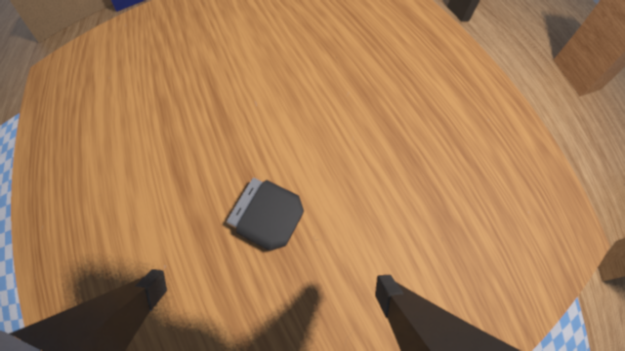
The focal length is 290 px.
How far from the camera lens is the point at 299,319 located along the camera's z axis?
0.135 m

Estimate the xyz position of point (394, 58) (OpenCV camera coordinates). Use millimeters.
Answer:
(64, -93, 211)

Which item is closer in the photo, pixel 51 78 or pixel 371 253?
pixel 371 253

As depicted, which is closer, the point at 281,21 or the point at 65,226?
the point at 65,226

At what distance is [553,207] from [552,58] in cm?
176.5

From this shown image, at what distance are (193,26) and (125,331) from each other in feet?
0.782

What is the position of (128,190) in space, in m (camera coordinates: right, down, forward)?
(-0.115, 0.009, 0.157)

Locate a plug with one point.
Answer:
(267, 214)

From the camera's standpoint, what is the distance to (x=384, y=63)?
207 millimetres

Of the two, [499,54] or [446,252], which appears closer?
[446,252]

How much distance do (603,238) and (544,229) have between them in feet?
0.282

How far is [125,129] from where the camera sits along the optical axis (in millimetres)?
174

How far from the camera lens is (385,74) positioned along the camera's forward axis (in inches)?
7.97

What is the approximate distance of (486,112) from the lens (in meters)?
0.195

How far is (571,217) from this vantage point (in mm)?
163

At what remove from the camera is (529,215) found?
163 millimetres

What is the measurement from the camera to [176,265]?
0.142 metres

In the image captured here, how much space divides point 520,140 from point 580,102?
5.377 feet
